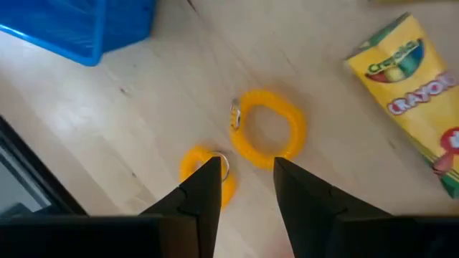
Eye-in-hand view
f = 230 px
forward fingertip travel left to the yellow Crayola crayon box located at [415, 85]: 13 mm
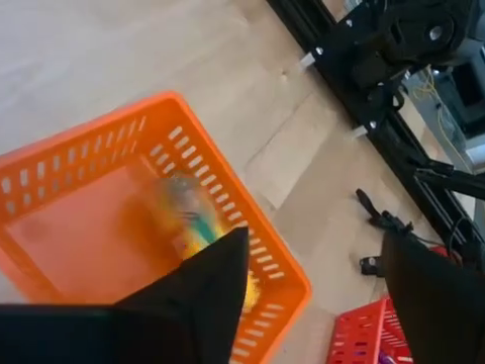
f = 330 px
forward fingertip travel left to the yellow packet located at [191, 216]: 108 mm
